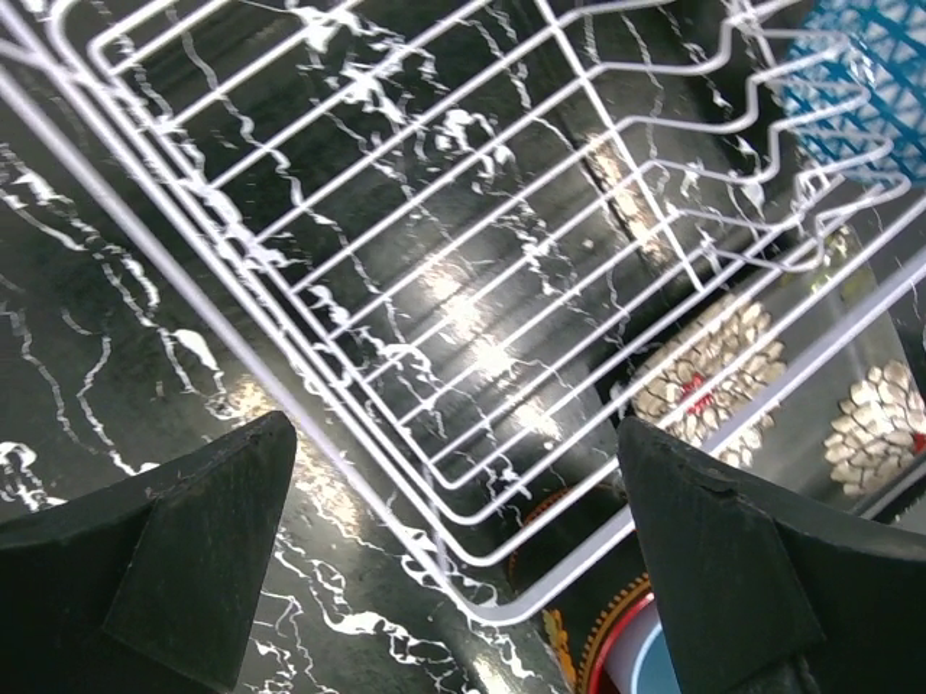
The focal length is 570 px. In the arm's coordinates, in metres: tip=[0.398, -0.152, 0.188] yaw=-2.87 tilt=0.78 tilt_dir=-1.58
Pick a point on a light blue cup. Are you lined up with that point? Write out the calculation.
Light blue cup: at (886, 28)
Going straight down, the gripper lands at: (378, 347)
Gap right in the picture ≈ 0.247 m
Gap up in the picture ≈ 0.167 m
Picture right, in the arm's axes = (cos(yaw), sin(yaw)) = (cos(-2.87), sin(-2.87)) = (-0.963, -0.268)
Picture up, in the arm's axes = (-sin(yaw), cos(yaw)) = (0.268, -0.963)
Move = gap right × picture right + gap up × picture up = 0.247 × (-0.963, -0.268) + 0.167 × (0.268, -0.963) = (-0.193, -0.227) m
New position = tip + move = (0.398, -0.152) + (-0.193, -0.227) = (0.205, -0.379) m
Length of the move = √((-0.193)² + (-0.227)²) = 0.298 m
Lined up (within 0.02 m)? 0.298 ≥ 0.02, so no
